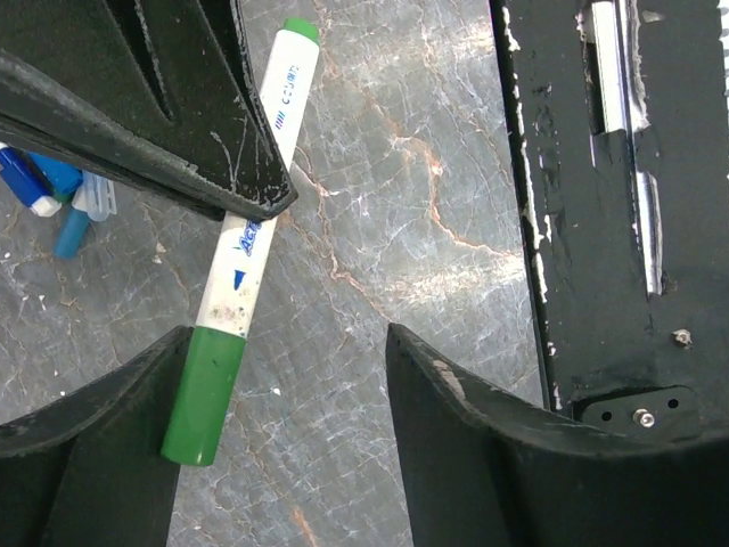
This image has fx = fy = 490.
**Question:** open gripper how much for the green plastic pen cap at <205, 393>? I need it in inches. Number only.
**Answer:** 0.5

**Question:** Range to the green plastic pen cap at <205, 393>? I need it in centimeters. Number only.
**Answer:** 11.1

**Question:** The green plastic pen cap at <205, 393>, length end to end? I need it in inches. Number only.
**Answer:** 1.2

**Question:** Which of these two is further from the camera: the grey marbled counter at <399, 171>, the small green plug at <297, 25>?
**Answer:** grey marbled counter

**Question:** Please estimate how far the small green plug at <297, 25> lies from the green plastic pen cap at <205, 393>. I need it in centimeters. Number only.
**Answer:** 9.9

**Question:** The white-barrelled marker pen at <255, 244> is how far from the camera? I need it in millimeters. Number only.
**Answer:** 121

